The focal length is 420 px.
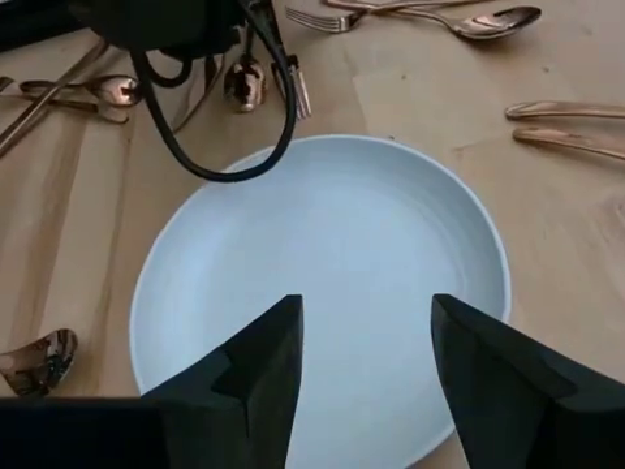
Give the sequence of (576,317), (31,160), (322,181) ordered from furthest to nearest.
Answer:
1. (31,160)
2. (322,181)
3. (576,317)

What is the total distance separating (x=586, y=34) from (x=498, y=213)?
18.1 cm

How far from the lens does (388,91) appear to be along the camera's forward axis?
0.318m

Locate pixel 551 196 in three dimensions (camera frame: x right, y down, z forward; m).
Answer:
(0.140, -0.023, 0.241)

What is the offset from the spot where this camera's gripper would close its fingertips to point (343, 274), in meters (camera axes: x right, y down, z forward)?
(0.003, 0.003, 0.130)

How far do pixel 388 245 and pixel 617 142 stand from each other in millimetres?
157

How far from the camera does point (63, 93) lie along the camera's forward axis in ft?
1.321

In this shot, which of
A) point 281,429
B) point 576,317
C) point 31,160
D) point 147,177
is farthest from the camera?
point 31,160

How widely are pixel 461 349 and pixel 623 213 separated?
0.661ft

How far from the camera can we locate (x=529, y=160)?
0.843ft

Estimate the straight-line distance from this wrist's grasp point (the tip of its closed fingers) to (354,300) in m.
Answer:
0.121

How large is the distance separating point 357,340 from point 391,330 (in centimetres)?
1.8

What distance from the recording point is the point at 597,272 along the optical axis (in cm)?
21.1

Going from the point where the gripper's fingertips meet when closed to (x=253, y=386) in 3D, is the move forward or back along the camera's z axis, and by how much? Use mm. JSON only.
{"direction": "back", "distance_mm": 47}

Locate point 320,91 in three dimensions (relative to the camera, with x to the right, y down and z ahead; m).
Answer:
(0.007, -0.113, 0.335)

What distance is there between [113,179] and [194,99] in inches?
3.76

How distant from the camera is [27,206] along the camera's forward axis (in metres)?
0.337

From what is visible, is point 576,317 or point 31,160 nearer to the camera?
point 576,317

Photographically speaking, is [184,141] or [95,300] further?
[184,141]

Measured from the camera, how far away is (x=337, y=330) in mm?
222

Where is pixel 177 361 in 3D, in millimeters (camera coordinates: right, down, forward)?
(-71, 67, 225)

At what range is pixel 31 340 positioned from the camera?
0.266 metres

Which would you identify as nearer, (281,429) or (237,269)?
(281,429)

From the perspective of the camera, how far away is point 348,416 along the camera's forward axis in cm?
19.7

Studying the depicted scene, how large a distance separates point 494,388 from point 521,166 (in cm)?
21.9

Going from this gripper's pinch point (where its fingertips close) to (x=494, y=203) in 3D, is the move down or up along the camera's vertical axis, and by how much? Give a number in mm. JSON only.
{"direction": "up", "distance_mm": 37}

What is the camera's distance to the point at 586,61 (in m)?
0.292
